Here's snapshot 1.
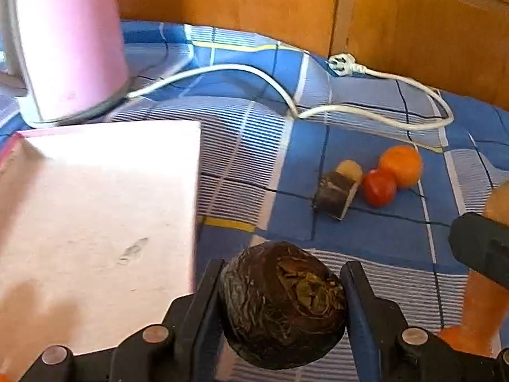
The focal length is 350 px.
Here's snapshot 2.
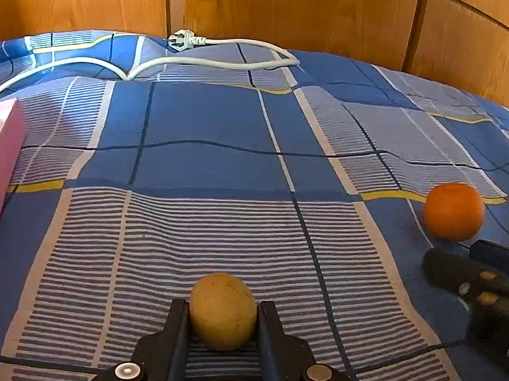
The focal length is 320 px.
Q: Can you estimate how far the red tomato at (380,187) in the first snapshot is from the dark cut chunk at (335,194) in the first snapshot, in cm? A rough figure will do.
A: About 5 centimetres.
